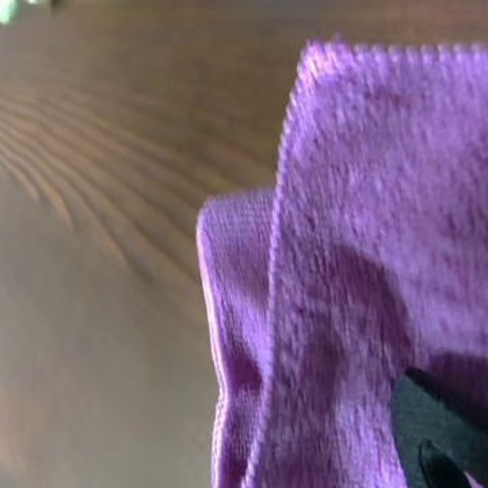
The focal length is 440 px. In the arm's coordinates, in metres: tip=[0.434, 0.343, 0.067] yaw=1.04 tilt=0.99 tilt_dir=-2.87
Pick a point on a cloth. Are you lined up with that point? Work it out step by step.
Cloth: pixel (420, 256)
Where the gripper would land if lowered straight down: (306, 385)
Gap right in the image ≈ 0.030 m
Gap up in the image ≈ 0.035 m
Image right, in the arm's axes = (cos(yaw), sin(yaw)) = (cos(1.04), sin(1.04)) = (0.506, 0.862)
Image up, in the arm's axes = (-sin(yaw), cos(yaw)) = (-0.862, 0.506)
Move = gap right · image right + gap up · image up = 0.030 · (0.506, 0.862) + 0.035 · (-0.862, 0.506) = (-0.015, 0.044) m
Target = tip + move = (0.434, 0.343) + (-0.015, 0.044) = (0.419, 0.387) m
Length of the move = √((-0.015)² + 0.044²) = 0.046 m
Lined up (within 0.02 m)? 0.046 ≥ 0.02, so no
